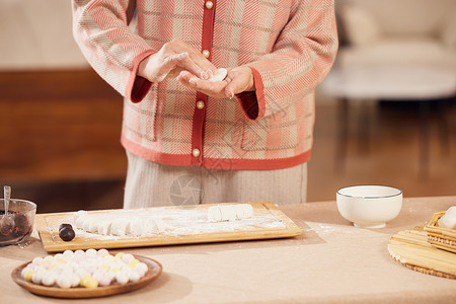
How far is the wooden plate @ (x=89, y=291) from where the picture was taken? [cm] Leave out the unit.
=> 163.1
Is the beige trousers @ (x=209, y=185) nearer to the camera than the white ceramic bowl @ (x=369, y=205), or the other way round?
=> white ceramic bowl
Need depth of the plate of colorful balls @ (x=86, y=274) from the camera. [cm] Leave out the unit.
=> 166.3
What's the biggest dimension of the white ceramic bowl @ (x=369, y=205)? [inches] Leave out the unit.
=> 4.7
